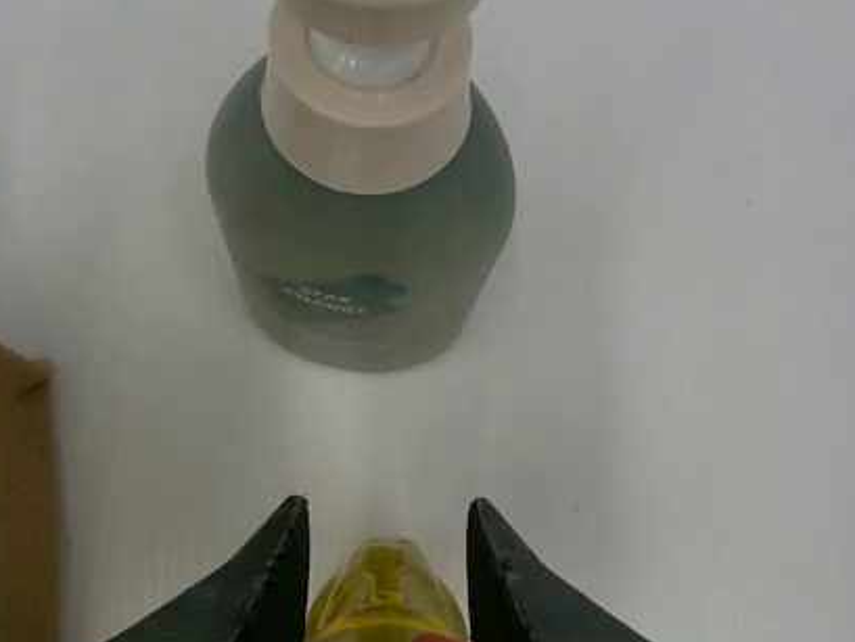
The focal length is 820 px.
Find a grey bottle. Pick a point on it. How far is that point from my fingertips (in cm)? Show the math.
Where the fingertips would meet: pixel (391, 513), depth ≈ 14.9 cm
Grey bottle: pixel (362, 228), depth ≈ 19.3 cm
Ahead = object depth − fingertip depth = 19.3 − 14.9 = 4.4 cm
Right of the fingertips ≈ -0.8 cm
Down from the fingertips ≈ -6.1 cm
Straight-line distance = √(ahead² + right² + down²) = √(4.4² + (-0.8)² + (-6.1)²) = 7.6 cm
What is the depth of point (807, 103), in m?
0.361
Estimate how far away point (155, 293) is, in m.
0.316
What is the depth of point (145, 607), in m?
0.292
